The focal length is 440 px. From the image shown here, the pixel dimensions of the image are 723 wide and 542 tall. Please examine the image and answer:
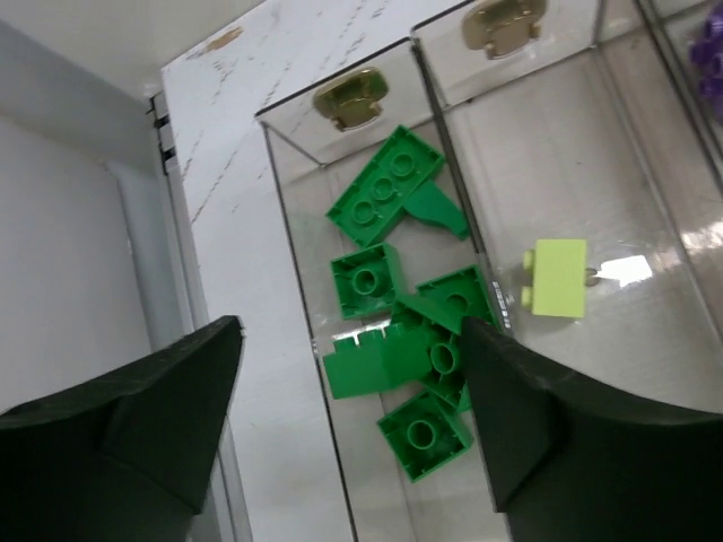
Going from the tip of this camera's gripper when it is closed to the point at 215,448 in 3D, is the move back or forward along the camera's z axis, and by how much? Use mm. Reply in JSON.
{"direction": "back", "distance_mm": 22}

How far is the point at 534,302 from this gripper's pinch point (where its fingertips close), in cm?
8.1

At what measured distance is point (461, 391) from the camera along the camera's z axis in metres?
0.20

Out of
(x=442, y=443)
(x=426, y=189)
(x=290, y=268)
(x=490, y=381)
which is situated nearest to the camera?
(x=490, y=381)

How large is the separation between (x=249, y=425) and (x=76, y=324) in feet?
0.51

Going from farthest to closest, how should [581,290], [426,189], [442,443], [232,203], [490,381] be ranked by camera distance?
[232,203], [426,189], [442,443], [581,290], [490,381]

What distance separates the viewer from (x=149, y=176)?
43.6 cm

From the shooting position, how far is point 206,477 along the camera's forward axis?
0.12 metres

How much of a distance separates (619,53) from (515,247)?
105 mm

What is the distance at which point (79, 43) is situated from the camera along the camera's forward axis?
294 millimetres

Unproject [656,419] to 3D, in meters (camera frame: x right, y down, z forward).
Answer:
(0.040, 0.020, 0.061)

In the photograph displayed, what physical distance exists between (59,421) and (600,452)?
0.08 metres

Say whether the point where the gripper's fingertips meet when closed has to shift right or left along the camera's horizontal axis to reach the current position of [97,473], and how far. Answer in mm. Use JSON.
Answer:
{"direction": "left", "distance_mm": 38}

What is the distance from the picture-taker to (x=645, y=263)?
19.6 centimetres

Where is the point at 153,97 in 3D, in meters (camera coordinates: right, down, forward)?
(-0.170, -0.144, 0.352)

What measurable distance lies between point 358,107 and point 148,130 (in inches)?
9.09

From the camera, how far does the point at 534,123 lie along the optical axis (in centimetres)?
22.1

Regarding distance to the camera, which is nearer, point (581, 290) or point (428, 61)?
point (581, 290)

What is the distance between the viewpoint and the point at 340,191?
10.12 inches

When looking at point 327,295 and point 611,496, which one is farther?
point 327,295

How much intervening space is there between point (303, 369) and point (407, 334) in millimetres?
89

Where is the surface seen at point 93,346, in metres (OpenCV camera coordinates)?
(-0.198, 0.050, 0.319)

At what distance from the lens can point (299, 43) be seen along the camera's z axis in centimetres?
28.3

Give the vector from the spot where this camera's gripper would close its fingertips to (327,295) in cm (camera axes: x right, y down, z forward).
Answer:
(-1.4, -0.7, 8.0)

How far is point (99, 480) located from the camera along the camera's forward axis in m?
0.07

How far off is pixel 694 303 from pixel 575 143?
3.51 inches

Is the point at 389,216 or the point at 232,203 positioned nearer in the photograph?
the point at 389,216
